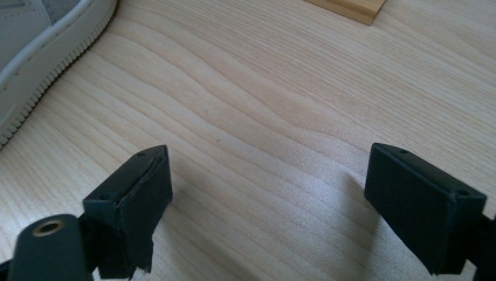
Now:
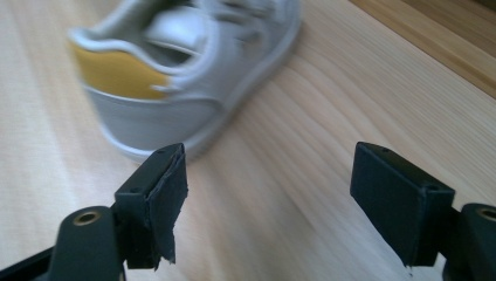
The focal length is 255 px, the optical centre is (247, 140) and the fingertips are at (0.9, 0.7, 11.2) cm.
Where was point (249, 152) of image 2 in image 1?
[62, 138]
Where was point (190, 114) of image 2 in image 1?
out of view
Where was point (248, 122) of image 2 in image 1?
[60, 104]
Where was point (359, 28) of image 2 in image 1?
out of view
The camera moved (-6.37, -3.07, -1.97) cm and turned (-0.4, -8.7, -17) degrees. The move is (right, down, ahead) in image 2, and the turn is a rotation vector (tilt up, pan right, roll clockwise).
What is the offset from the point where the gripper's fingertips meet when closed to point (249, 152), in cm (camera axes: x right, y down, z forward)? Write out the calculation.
In image 1: (62, 138)
Lens distortion: small
Without the rotation = (62, 138) rotated by (0.4, 8.7, 17) degrees = (123, 93)
Parallax in x = 123 - 249 = -126 px
Pixels from centre = 123 - 247 = -124 px
Depth = (focal length × move right - pixels from centre × move ahead) / parallax = (255 × (-6.37) - (-124) × (-1.97)) / (-126) = (-1624.35 - 244.28) / (-126) = -1868.63 / (-126) = 14.8 cm
Right of the camera = (x - centre x) × depth / focal length = (249 - 247) × 14.8 / 255 = 0.1 cm
Down from the camera = (y - centre y) × depth / focal length = (152 - 140) × 14.8 / 255 = 0.7 cm
Offset = (right, down, depth) - fingertips = (0.1, 0.7, 14.8) - (0.9, 0.7, 11.2) = (-0.8, 0.0, 3.6) cm
Between the fingers? no
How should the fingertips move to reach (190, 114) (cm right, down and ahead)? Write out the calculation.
In image 1: out of view, so can't triangulate
Estimated depth ≈ 13.4 cm
Right of the camera = (x - centre x) × depth / focal length = (190 - 247) × 13.4 / 255 = -3.0 cm
Down from the camera = (y - centre y) × depth / focal length = (114 - 140) × 13.4 / 255 = -1.4 cm
Offset = (right, down, depth) - fingertips = (-3.0, -1.4, 13.4) - (0.9, 0.7, 11.2) = (-3.9, -2.1, 2.2) cm
Between the fingers? no
